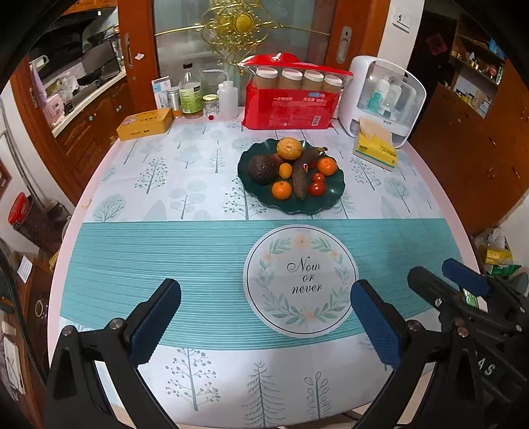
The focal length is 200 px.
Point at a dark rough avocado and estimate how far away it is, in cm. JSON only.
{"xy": [263, 170], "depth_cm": 39.0}
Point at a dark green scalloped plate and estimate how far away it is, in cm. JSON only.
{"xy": [313, 204], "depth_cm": 39.9}
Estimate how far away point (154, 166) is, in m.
0.452
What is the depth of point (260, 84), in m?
0.421
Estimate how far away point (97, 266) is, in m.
0.295
